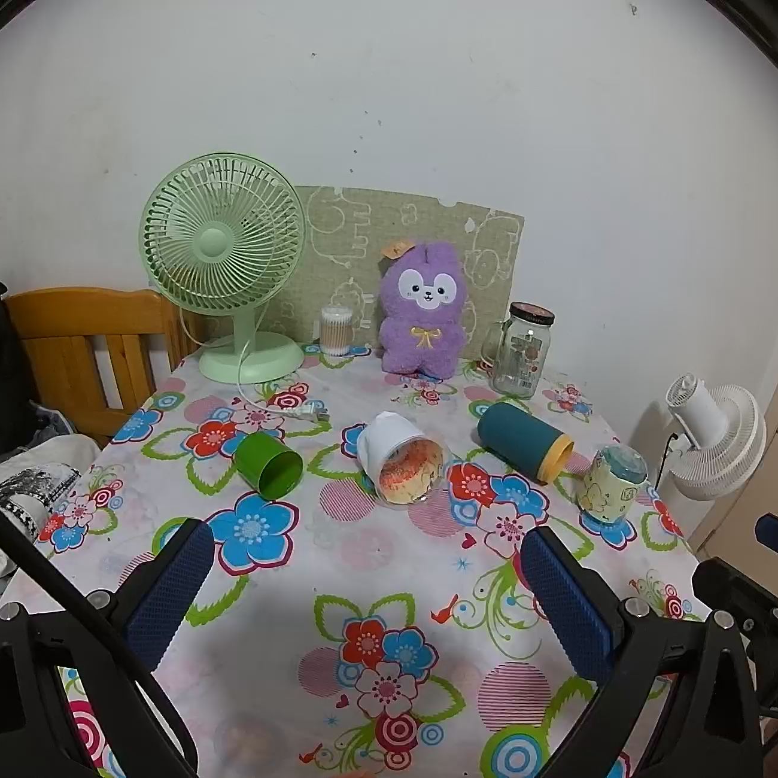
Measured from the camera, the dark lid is forty-eight centimetres away.
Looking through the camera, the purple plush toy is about fifty-four centimetres away.
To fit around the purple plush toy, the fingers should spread twelve centimetres.
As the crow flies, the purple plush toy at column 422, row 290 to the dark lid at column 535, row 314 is eighteen centimetres.
